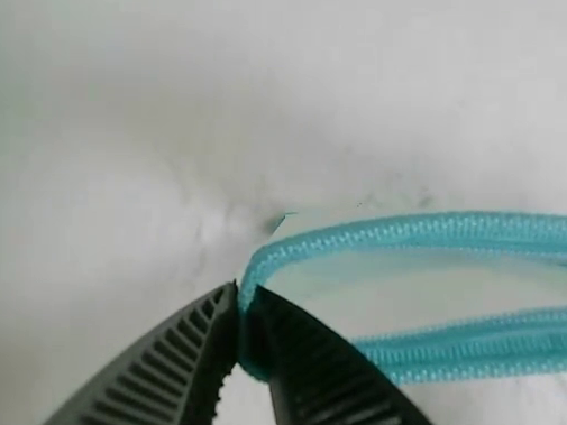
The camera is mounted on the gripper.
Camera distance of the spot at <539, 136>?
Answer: Depth: 315 mm.
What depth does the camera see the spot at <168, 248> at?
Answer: The depth is 285 mm.
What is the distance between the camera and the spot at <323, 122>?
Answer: Roughly 308 mm.
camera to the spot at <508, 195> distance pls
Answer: The camera is 307 mm from the spot at <508, 195>.
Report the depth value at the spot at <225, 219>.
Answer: Maybe 292 mm.
